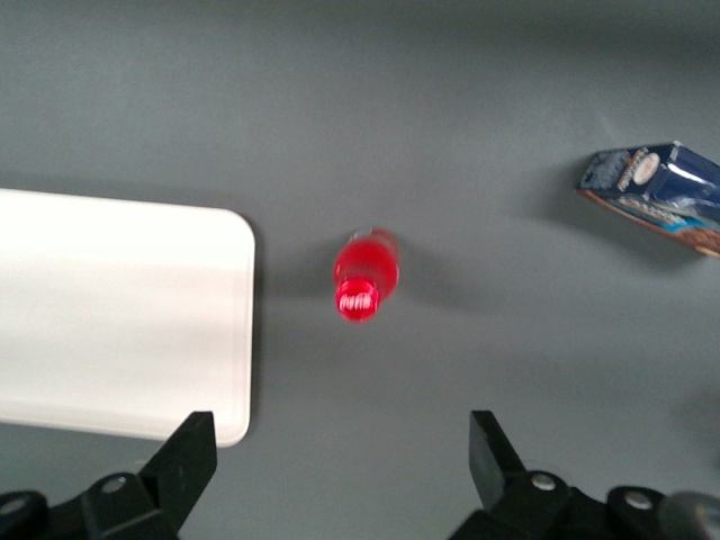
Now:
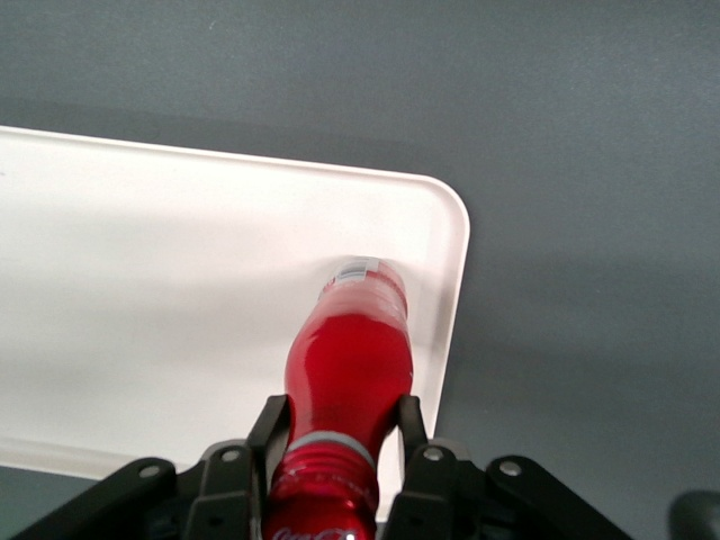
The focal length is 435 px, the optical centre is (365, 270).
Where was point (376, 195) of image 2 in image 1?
[200, 225]
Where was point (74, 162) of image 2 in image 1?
[12, 209]
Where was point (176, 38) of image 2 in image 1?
[73, 134]
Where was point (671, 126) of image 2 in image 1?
[372, 179]
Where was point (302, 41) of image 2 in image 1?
[149, 134]
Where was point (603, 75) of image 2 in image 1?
[328, 150]
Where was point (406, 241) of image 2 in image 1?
[221, 253]
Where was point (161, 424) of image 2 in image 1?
[73, 383]
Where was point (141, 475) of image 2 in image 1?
on the gripper
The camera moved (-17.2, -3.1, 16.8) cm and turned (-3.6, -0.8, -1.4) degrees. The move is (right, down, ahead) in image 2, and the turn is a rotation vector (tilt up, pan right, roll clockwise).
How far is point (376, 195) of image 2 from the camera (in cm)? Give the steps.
Match in image 1: (200, 225)
Lens distortion: small
With the camera's turn undone = (200, 225) rotated by (3.6, 0.8, 1.4) degrees = (207, 193)
Disparity in x = 207 - 376 = -169 px
Pixels from centre = 207 - 365 = -158 px
Depth = (focal length * move right - pixels from centre * move ahead) / disparity = (435 * (-17.2) - (-158) * 16.8) / (-169) = (-7482 - (-2654.4)) / (-169) = -4827.6 / (-169) = 28.6 cm
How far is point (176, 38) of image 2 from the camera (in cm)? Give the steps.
Match in image 1: (73, 134)
Lens distortion: small
With the camera's turn undone = (73, 134) rotated by (3.6, 0.8, 1.4) degrees = (79, 98)
Disparity in x = 79 - 176 = -97 px
Pixels from centre = 79 - 365 = -286 px
Depth = (focal length * move right - pixels from centre * move ahead) / disparity = (435 * (-17.2) - (-286) * 16.8) / (-97) = (-7482 - (-4804.8)) / (-97) = -2677.2 / (-97) = 27.6 cm
